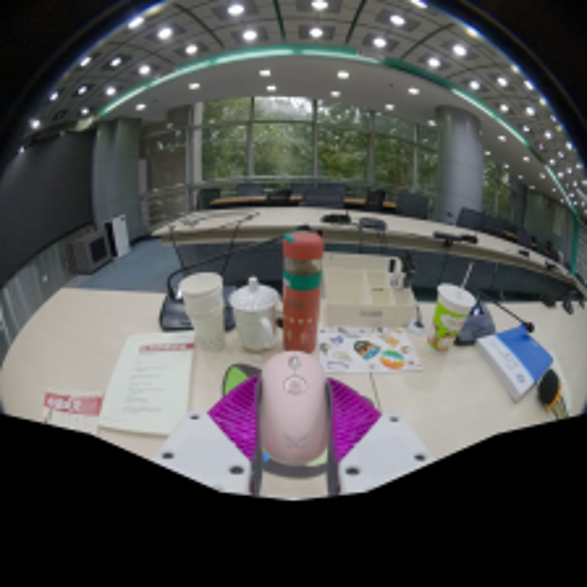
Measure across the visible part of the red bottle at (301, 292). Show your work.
Physical size: about 5.5 cm
Endpoints: (284, 292), (318, 292)
Size in pixels = 318 - 284 = 34 px
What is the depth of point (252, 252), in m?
1.92
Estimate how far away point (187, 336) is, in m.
0.44
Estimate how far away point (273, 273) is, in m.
2.02
